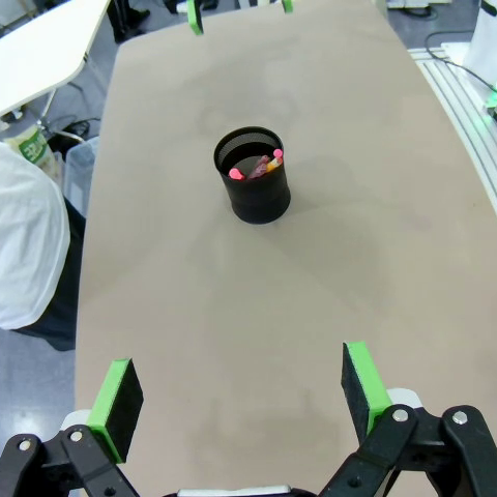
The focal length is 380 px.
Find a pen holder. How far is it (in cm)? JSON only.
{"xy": [254, 191], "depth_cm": 42.7}
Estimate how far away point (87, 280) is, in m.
0.521
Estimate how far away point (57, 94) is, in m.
2.419
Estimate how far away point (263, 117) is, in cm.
57.5
